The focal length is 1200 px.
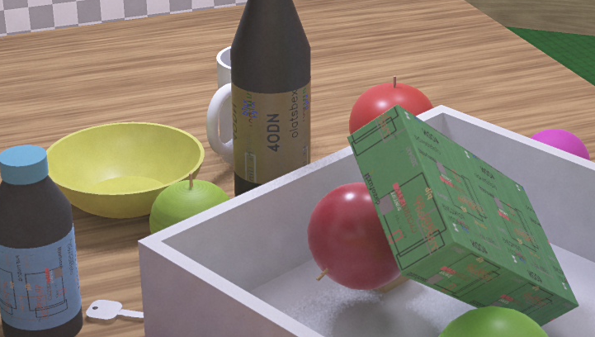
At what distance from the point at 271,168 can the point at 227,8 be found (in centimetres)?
51.2

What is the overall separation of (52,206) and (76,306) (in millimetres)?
79

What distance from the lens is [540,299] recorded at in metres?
0.75

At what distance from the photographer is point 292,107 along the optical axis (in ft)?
2.91

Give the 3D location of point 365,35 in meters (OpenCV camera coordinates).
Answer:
(0.074, -0.143, 1.299)

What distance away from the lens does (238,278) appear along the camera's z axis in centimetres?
82.8

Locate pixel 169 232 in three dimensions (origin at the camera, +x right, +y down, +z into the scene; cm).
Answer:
(-8.2, 4.1, 77.2)

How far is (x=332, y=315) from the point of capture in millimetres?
814

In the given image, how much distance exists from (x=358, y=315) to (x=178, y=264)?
0.14 m

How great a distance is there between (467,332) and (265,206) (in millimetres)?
200

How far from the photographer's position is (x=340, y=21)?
133.8 centimetres

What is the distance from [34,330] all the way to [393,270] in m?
0.24

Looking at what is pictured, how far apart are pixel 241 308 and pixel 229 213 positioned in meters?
0.11

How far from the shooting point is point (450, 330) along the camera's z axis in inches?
27.03

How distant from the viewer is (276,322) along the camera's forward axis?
0.68 metres

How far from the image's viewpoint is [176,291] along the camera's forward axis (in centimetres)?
74.8

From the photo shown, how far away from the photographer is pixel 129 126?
39.69 inches

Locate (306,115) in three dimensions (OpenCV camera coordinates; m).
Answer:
(0.007, -0.040, 0.901)
